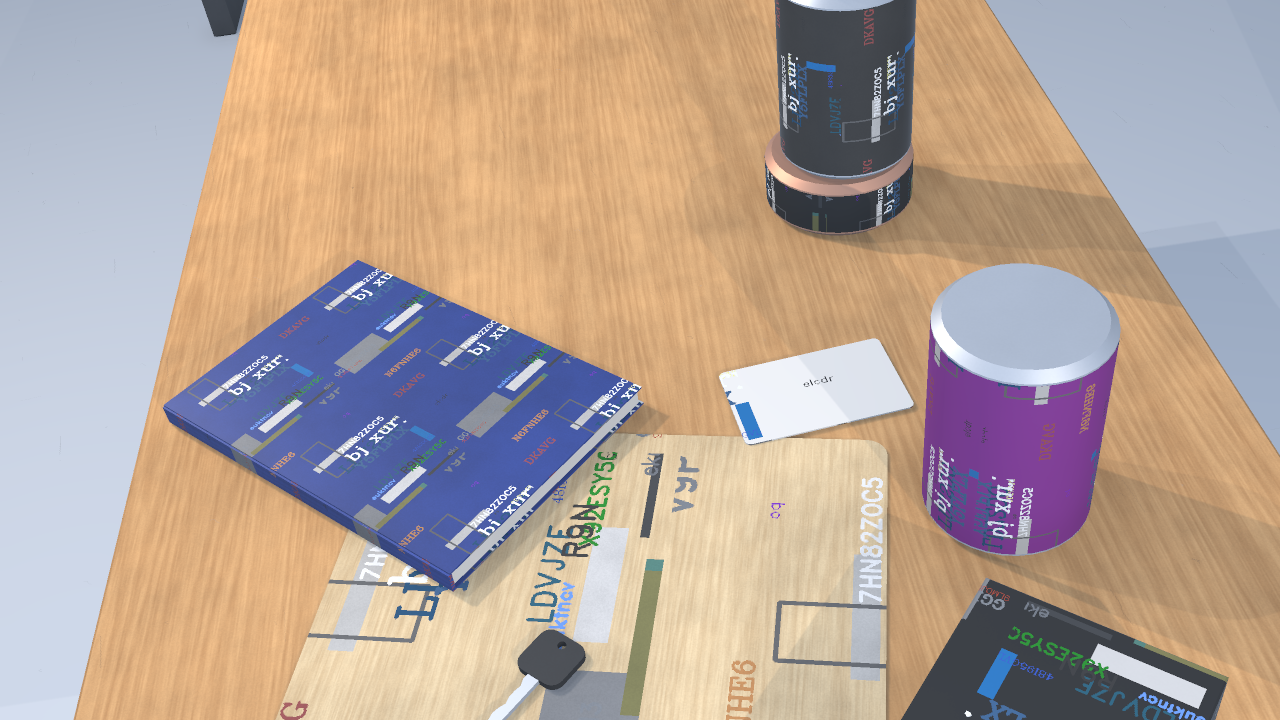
**Report the point-to-point distance between the card near [814, 391] and the book near [406, 418].
A) 0.21 m
B) 0.41 m**
A) 0.21 m

**Compute the depth of the can near [1016, 406] in camera coordinates.
A) 0.53 m
B) 0.22 m
C) 0.34 m**
A) 0.53 m

**Which one is farther, camera-wise: pixel [872, 78] or the key near [543, 668]?
A) pixel [872, 78]
B) the key near [543, 668]**
A) pixel [872, 78]

**how far apart pixel [872, 78] and pixel [120, 307]
A) 1.60 m
B) 5.38 m
C) 2.94 m**
A) 1.60 m

